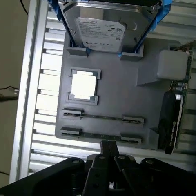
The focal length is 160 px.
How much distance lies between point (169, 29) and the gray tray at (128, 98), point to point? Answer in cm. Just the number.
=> 15.2
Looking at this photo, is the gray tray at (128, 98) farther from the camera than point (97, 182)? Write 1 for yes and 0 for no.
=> 1
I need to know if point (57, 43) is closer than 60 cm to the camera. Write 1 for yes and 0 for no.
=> 1
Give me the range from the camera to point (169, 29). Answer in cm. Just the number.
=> 30.7
